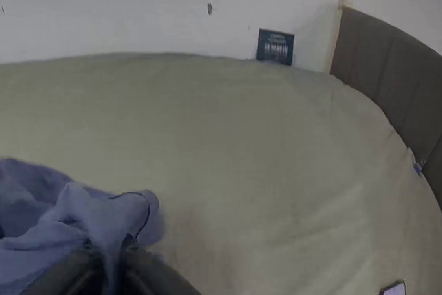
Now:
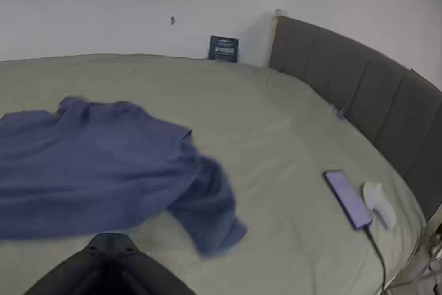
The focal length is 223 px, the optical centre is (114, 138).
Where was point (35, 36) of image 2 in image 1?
[47, 33]
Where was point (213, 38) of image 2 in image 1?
[262, 32]
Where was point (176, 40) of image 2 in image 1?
[216, 35]
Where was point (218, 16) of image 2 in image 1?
[268, 4]
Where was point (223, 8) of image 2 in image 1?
out of view
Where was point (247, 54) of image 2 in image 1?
[302, 56]
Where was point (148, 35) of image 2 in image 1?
[179, 28]
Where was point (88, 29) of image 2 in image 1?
[105, 23]
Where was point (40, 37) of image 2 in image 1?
[52, 34]
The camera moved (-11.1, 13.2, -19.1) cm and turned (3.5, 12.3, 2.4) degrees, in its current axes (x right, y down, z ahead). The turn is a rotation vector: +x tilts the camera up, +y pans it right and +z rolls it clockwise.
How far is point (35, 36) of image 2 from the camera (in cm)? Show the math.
In image 1: (47, 33)
Lens distortion: too large to triangulate
Estimated depth ≈ 108.5 cm
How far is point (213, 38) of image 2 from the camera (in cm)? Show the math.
In image 1: (262, 32)
Lens distortion: too large to triangulate
Estimated depth ≈ 106.0 cm
